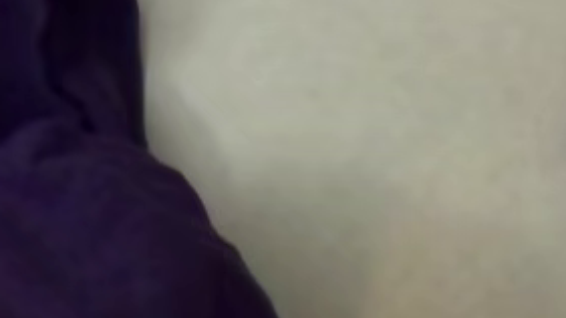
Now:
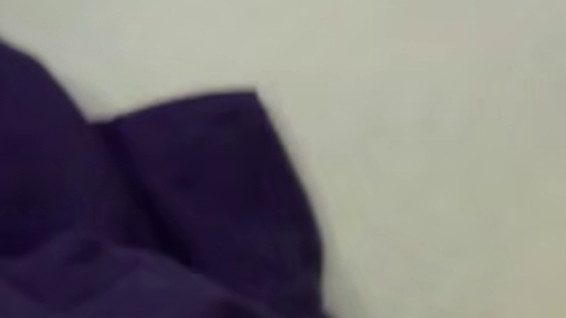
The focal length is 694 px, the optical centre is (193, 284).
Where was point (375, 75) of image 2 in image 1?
out of view
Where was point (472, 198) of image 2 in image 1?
out of view
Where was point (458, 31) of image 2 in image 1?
out of view
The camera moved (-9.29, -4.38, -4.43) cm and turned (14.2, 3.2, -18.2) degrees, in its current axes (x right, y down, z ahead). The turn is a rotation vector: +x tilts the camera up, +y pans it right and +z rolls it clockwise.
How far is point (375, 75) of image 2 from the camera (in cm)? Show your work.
Same point in image 1: out of view, so can't triangulate
Depth by eye ~ 38.1 cm
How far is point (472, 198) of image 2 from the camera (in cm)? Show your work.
Same point in image 1: out of view, so can't triangulate
Depth by eye ~ 34.4 cm
